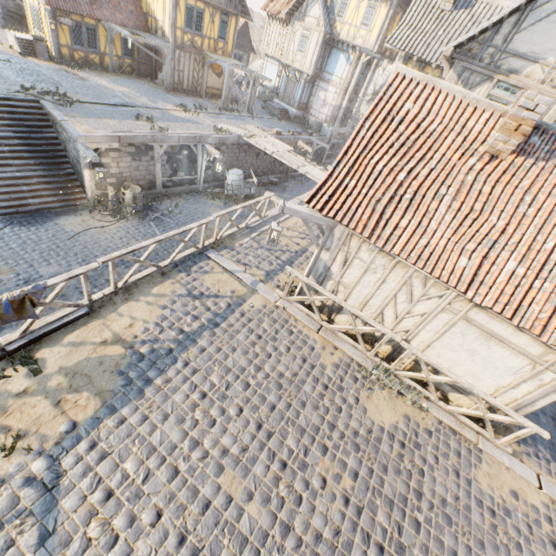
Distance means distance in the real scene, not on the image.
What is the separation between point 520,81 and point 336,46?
18906mm

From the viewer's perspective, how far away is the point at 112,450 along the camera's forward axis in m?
4.55

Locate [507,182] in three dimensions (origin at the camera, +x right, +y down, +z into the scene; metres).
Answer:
(5.02, -2.10, 6.08)

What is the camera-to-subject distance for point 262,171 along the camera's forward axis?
22188mm

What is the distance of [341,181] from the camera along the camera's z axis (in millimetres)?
6695

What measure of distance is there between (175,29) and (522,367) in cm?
2689

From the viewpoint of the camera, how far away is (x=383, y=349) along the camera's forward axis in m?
7.61

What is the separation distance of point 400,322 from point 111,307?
274 inches

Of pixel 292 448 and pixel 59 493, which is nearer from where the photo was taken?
pixel 59 493

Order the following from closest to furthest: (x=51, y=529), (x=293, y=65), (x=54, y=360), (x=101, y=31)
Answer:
(x=51, y=529)
(x=54, y=360)
(x=101, y=31)
(x=293, y=65)

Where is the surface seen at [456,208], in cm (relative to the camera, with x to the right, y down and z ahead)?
(393, -154, 612)

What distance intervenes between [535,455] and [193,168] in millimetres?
19370

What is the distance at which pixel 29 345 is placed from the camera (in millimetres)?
5340

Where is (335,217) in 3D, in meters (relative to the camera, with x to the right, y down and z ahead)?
(1.36, -1.42, 6.55)

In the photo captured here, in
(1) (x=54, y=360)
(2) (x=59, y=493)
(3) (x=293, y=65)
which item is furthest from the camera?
(3) (x=293, y=65)

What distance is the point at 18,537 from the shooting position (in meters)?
3.62

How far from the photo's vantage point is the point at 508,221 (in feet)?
19.4

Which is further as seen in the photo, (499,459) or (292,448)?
(499,459)

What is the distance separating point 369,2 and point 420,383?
88.2ft

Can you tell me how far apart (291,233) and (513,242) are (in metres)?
7.20

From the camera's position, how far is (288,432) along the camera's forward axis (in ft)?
18.4

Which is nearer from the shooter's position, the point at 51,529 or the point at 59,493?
the point at 51,529

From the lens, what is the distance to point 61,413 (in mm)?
4707
